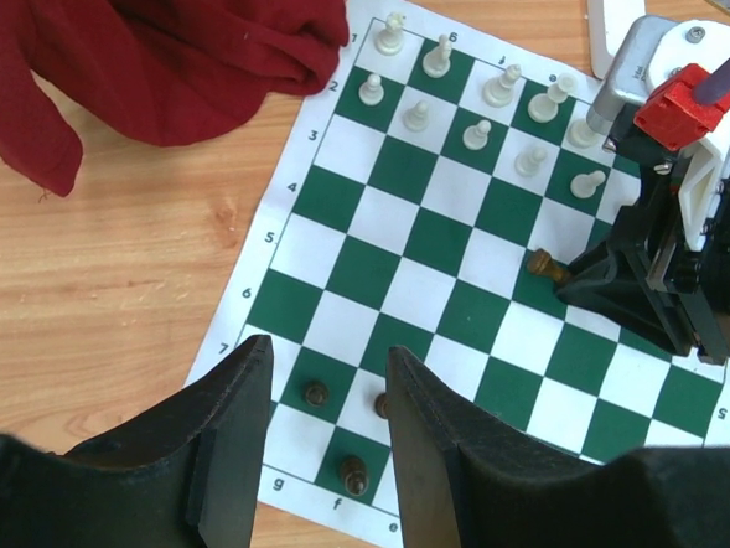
Query: What's farther from the viewpoint: the red cloth seen at (104, 46) or the board seen at (436, 242)?
Result: board
Query: The spot at (652, 202) or the spot at (275, 190): which one is nearer the camera?
Result: spot at (652, 202)
Query: Can you tell how far the spot at (216, 86) is from the camera in centimetres?
Result: 32.9
Query: What distance separates the red cloth seen at (104, 46) from the spot at (293, 221) in centimetres?
Result: 14.3
Query: What's the range from the camera to the spot at (540, 99) in centimetres?
Result: 36.2
Query: How far off is the spot at (329, 346) from whoever took this picture in centimetres?
Result: 32.7
Query: From this vantage point, how far off is the spot at (507, 21) in centimetres?
Result: 37.6
Query: What's the straight distance from the spot at (507, 21) over to the board seen at (436, 242) in centimetres?
Result: 16.5
